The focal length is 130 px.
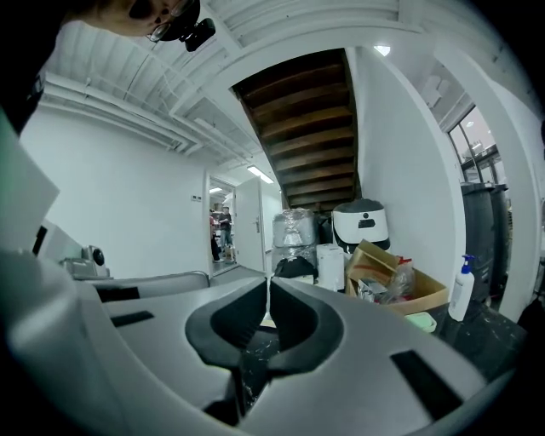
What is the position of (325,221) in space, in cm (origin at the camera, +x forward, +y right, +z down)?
(202.6, 91.2, 11.9)

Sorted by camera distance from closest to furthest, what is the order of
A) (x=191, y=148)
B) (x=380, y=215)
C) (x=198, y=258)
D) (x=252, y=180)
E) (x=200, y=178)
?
1. (x=380, y=215)
2. (x=191, y=148)
3. (x=198, y=258)
4. (x=200, y=178)
5. (x=252, y=180)

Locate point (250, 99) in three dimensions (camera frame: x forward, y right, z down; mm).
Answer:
(1215, -234, -1373)

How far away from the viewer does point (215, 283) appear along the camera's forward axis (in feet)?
6.337

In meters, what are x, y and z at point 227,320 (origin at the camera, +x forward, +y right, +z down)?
(0.065, -0.027, 0.066)

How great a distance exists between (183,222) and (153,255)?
68.7 centimetres

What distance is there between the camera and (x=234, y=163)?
276.8 cm

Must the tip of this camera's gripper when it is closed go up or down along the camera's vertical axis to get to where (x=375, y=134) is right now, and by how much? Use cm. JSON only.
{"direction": "up", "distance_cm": 93.7}

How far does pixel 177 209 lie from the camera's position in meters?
1.763

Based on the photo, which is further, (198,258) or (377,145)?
(198,258)

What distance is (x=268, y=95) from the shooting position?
1188 mm

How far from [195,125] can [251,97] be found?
0.851 meters

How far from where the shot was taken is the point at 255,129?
1.466 metres

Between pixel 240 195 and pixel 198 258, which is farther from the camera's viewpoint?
pixel 240 195

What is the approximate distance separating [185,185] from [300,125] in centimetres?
197.8

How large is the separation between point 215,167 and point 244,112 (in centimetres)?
151.0

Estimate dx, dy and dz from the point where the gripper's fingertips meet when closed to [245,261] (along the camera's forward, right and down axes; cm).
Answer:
(270.7, -56.1, 100.7)

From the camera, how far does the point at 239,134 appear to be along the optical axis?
2082mm

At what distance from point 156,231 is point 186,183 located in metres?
0.928

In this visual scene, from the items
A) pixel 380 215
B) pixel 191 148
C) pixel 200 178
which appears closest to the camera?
pixel 380 215

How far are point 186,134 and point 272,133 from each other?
123.3 centimetres

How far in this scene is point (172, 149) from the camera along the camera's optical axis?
1668 mm

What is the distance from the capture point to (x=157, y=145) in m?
1.441

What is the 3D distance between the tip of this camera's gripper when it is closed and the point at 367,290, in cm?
34.8

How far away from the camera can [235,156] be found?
2331 mm

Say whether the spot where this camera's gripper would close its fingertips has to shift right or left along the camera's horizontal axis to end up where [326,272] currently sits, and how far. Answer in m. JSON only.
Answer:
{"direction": "right", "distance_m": 0.439}
